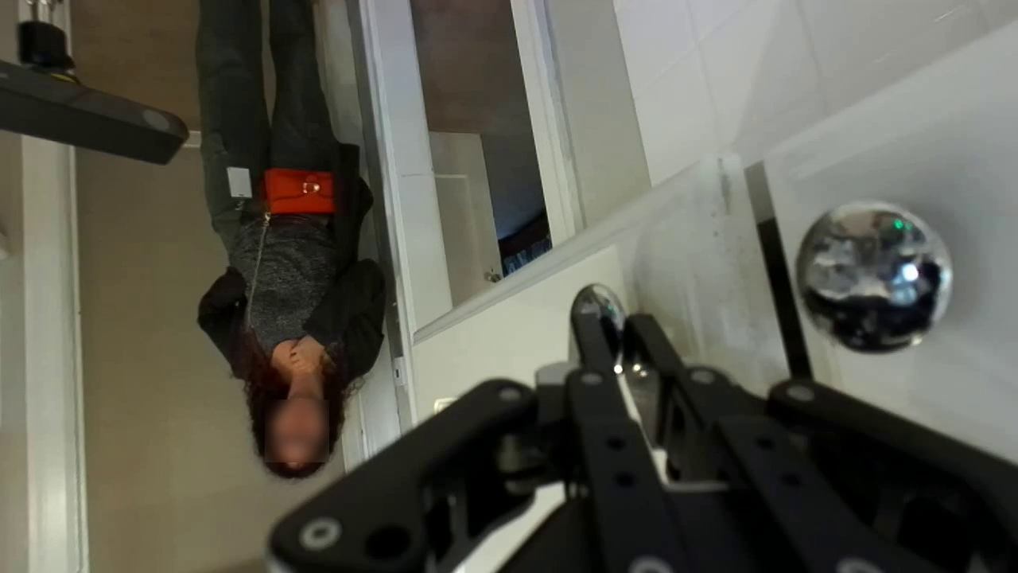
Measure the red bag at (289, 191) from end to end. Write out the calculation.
Physical size ≈ 18.4 cm
Edges: (265, 191), (334, 191)
Size in pixels = 334 - 265 = 69 px
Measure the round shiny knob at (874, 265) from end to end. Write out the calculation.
Physical size ≈ 3.3 cm
Edges: (874, 201), (874, 352)
Size in pixels = 352 - 201 = 151 px
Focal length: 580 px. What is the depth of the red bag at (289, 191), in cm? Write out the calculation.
Distance = focal length · physical size / size in pixels = 580 · 18.4 / 69 = 154.7 cm
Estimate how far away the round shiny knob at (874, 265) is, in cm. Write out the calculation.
Distance = focal length · physical size / size in pixels = 580 · 3.3 / 151 = 12.7 cm
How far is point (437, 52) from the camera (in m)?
2.607
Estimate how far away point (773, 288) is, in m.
0.171
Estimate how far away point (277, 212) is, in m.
1.629
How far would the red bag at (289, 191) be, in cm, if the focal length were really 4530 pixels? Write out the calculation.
Distance = focal length · physical size / size in pixels = 4530 · 18.4 / 69 = 1208.0 cm
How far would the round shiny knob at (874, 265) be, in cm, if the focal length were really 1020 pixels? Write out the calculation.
Distance = focal length · physical size / size in pixels = 1020 · 3.3 / 151 = 22.3 cm
